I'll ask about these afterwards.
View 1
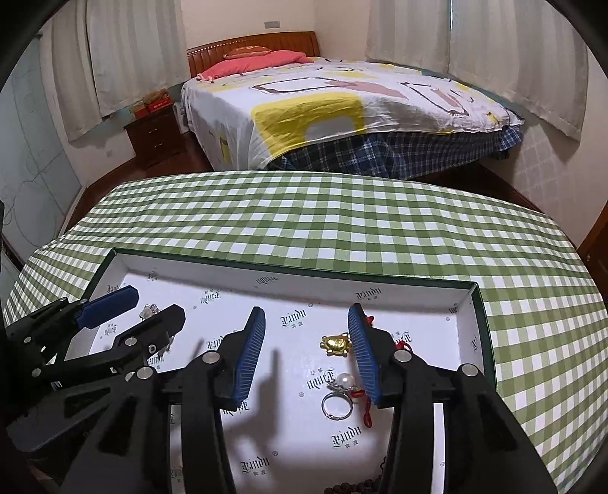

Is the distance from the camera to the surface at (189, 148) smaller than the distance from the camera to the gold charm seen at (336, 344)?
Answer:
no
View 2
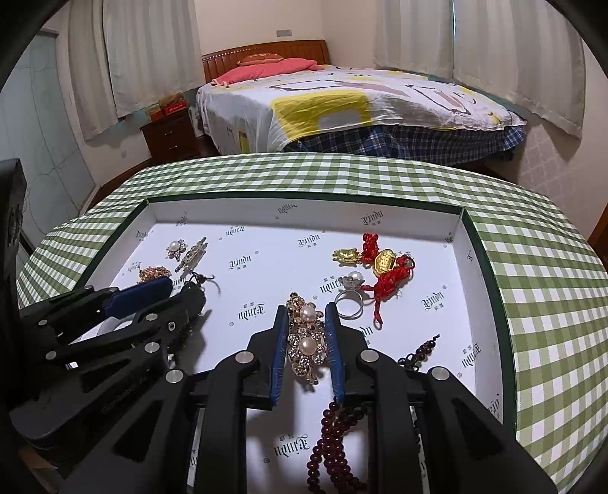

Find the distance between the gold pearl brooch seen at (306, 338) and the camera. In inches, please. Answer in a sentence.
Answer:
From the viewpoint of this photo, the gold pearl brooch seen at (306, 338) is 4.7 inches away.
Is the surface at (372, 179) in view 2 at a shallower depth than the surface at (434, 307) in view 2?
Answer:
no
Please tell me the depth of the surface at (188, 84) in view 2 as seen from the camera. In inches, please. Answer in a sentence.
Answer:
The distance between the lens and the surface at (188, 84) in view 2 is 60.0 inches.
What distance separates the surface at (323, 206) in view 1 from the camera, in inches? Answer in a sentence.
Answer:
The distance from the camera to the surface at (323, 206) in view 1 comes out to 10.6 inches.
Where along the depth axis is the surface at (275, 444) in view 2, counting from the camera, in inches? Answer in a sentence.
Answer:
The depth of the surface at (275, 444) in view 2 is 3.6 inches.
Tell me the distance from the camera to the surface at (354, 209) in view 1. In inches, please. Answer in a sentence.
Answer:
The range from the camera to the surface at (354, 209) in view 1 is 10.4 inches.
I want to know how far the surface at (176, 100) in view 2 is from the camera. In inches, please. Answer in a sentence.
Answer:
By my estimate, the surface at (176, 100) in view 2 is 57.6 inches from the camera.
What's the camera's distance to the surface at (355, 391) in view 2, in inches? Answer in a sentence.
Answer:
The surface at (355, 391) in view 2 is at a depth of 2.6 inches.
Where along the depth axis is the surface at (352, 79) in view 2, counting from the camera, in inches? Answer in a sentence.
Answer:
Looking through the camera, the surface at (352, 79) in view 2 is about 25.3 inches away.
